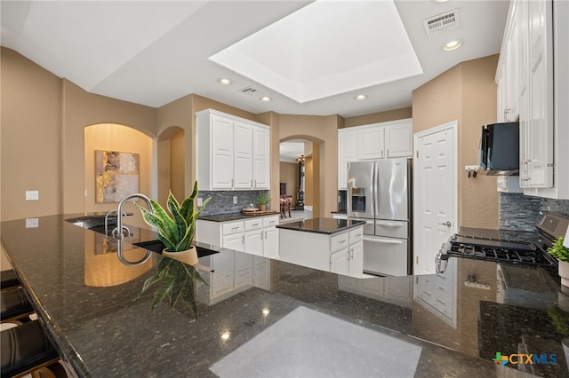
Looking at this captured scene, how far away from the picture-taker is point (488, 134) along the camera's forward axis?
168 cm

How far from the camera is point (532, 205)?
2.43 metres

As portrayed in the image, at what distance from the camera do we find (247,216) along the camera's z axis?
4.07 m

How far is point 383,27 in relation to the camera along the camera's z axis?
3.02 metres

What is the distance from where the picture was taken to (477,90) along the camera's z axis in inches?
109

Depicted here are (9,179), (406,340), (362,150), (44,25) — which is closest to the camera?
(406,340)

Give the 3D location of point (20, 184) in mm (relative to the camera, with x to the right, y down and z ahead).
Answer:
(-3334, -62, 3344)

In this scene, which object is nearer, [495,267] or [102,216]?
[495,267]

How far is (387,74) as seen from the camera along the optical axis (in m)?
3.39

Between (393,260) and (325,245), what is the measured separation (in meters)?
1.76

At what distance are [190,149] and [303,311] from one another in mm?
3746

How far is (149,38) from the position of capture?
250 centimetres

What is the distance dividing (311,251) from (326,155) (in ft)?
8.85

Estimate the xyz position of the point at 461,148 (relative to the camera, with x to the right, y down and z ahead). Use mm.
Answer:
(1912, -436, 2850)

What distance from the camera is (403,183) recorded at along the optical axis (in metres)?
3.78

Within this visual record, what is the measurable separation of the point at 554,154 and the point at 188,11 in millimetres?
2474

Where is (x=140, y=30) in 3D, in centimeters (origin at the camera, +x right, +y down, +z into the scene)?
(-132, -146, 243)

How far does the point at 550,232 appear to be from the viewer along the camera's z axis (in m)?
1.66

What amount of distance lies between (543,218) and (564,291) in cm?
120

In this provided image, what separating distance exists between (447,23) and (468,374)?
268 centimetres

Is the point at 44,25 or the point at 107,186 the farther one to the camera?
the point at 107,186

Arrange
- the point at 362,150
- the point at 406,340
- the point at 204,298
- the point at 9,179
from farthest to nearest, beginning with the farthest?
the point at 362,150, the point at 9,179, the point at 204,298, the point at 406,340

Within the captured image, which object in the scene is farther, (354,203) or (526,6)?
(354,203)
